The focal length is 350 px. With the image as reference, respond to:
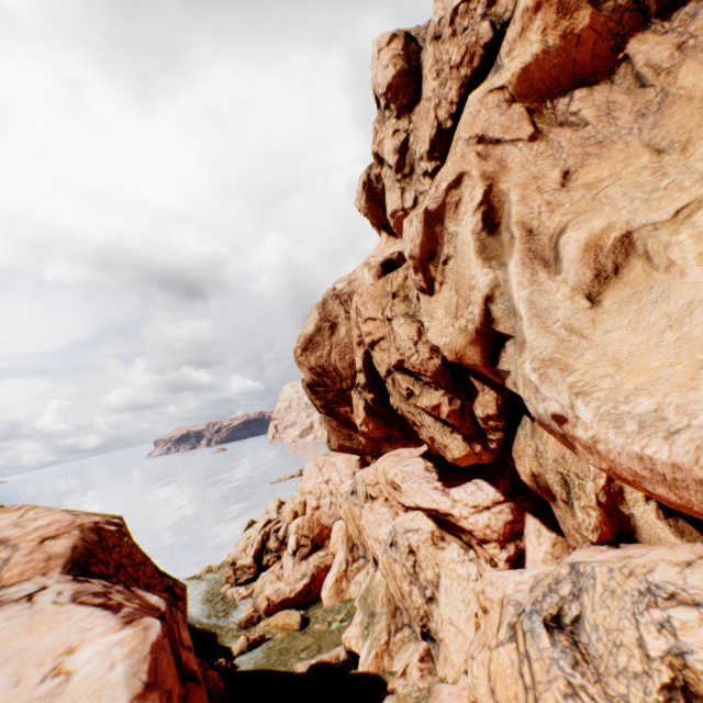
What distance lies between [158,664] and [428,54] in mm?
22377

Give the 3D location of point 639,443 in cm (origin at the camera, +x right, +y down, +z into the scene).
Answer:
(385, 122, 469)

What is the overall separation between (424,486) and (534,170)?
1436cm

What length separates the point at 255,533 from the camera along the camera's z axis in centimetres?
4334

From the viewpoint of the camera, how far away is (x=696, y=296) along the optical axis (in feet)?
17.9

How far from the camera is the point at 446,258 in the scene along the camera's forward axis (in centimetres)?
1066

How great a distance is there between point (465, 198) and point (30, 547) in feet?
62.3

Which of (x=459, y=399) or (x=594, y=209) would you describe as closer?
(x=594, y=209)

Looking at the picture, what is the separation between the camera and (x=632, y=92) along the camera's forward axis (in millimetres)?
10281

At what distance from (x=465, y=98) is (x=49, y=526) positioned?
22923mm

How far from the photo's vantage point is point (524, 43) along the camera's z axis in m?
11.1

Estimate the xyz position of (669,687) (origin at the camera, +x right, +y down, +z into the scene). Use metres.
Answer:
(5.12, 5.41, 5.66)

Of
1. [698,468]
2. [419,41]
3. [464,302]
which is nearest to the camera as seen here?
[698,468]

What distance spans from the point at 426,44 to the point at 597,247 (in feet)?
44.9

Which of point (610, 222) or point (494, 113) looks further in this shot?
point (494, 113)

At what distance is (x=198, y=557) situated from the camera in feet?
158

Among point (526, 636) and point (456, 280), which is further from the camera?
point (456, 280)

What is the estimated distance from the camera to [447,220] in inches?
410

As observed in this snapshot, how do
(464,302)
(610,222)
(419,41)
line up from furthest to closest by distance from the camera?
(419,41) → (464,302) → (610,222)

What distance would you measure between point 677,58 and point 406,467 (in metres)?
19.5

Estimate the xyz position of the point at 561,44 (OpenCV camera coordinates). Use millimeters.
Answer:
(6396, -9335, 10688)

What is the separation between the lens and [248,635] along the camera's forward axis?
84.8 feet

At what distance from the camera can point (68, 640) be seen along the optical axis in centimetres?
899
